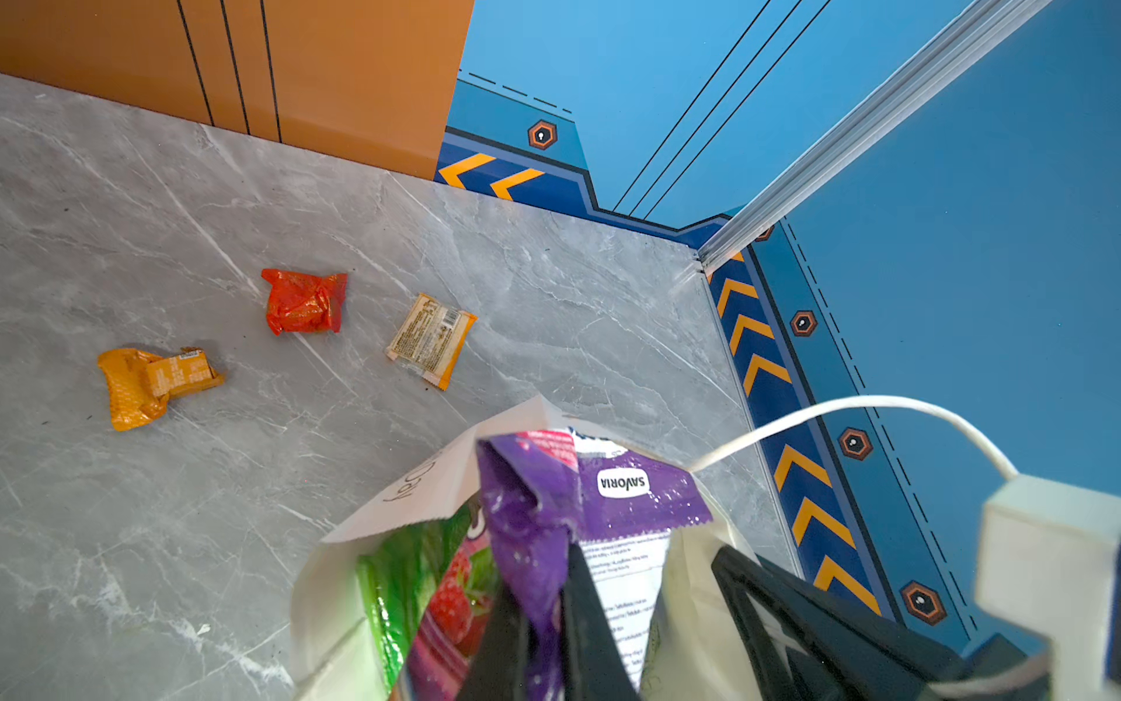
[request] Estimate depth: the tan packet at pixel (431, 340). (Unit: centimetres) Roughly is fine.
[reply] Approx. 47 centimetres
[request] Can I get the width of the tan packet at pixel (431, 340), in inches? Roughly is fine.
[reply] Approx. 3 inches
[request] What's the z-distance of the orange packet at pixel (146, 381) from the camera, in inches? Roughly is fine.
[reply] Approx. 14 inches
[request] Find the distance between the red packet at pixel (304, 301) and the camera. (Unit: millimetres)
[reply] Approx. 412 millimetres
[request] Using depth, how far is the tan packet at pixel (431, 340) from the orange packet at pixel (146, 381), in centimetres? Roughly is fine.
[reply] Approx. 25 centimetres
